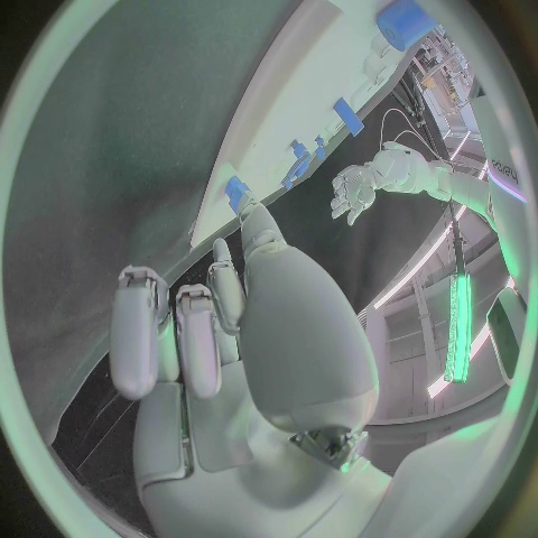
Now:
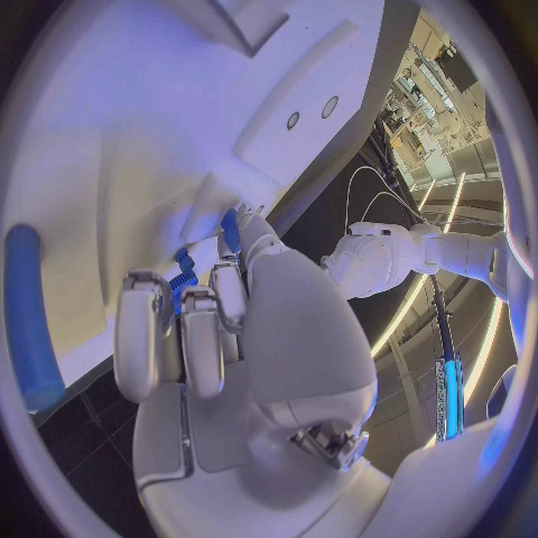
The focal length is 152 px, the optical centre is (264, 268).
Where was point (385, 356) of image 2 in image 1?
[407, 297]
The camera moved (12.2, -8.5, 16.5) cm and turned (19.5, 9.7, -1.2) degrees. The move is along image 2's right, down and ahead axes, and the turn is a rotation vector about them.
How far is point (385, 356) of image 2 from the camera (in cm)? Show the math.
Match in image 1: (407, 297)
Lens distortion: too large to triangulate
Depth ≈ 203.1 cm
